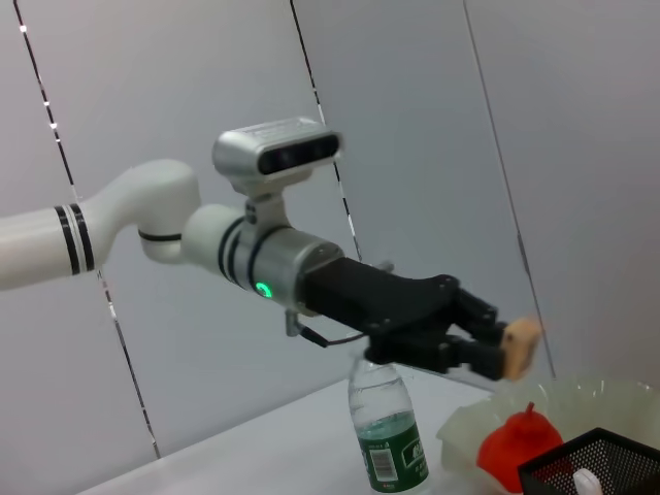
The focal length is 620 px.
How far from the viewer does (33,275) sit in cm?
53.0

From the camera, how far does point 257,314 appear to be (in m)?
1.004

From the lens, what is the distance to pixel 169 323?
94.7cm

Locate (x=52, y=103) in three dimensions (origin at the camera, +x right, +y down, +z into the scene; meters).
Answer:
(-0.400, -0.205, 0.887)

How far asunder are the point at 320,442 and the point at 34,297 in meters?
0.440

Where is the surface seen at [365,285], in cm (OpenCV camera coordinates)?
(2.1, 2.6, 44.5)

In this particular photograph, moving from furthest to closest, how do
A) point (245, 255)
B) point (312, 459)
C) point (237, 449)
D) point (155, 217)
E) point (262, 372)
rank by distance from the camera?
1. point (262, 372)
2. point (237, 449)
3. point (312, 459)
4. point (155, 217)
5. point (245, 255)

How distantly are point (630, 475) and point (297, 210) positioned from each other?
702 mm

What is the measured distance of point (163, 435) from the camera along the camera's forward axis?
0.946 metres

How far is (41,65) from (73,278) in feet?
0.990

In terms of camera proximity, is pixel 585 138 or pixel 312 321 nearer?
pixel 585 138

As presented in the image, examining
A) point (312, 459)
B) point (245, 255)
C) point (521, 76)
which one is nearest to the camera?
point (245, 255)

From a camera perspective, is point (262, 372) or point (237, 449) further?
point (262, 372)

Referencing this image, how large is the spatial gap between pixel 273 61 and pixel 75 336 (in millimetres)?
523

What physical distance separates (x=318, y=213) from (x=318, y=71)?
23.2cm

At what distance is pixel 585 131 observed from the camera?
1.933 ft

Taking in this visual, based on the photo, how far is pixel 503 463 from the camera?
1.820ft

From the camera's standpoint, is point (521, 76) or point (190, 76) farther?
point (190, 76)

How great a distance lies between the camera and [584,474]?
358 millimetres

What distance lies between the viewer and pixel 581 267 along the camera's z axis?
642 millimetres

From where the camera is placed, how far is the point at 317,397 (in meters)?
1.014

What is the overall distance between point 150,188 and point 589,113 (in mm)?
406

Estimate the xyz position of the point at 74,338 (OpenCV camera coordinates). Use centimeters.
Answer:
(-37.1, 12.7, 89.3)
